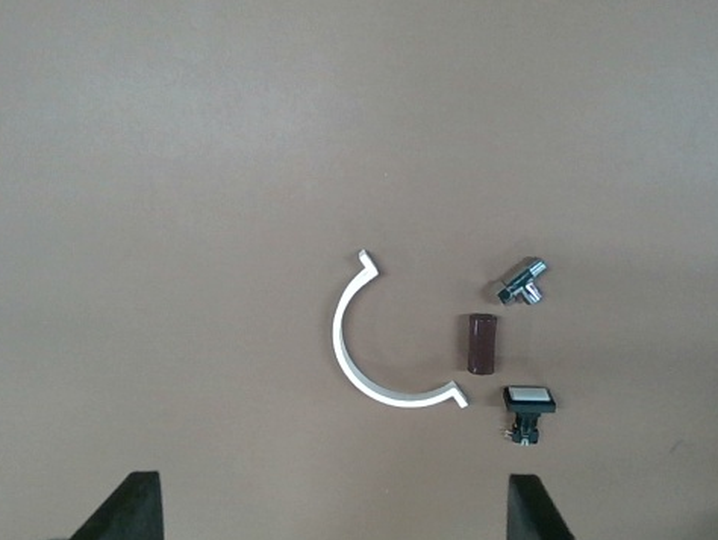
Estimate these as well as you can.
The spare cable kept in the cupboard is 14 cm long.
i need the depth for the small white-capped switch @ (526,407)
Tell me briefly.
That's 615mm.
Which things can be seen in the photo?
A white curved piece, a shiny metal fitting, a dark brown cylinder-like piece, a black part with a pale rectangular top, and two dark gripper fingers.
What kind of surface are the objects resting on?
A plain, flat grey-brown surface
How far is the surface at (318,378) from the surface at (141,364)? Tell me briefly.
Roughly 203mm in a straight line.
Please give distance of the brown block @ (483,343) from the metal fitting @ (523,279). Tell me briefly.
It comes to 79mm.
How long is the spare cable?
14 cm
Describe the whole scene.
A few small parts lie on a plain grey-brown surface, grouped to the right of and below the middle of the view. A white C-shaped piece sits to the left of a shiny metal fitting, a dark brown piece and a black part with a pale top. Two dark gripper fingers poke in from the bottom edge.
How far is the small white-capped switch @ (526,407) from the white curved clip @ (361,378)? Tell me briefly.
It's about 179mm.
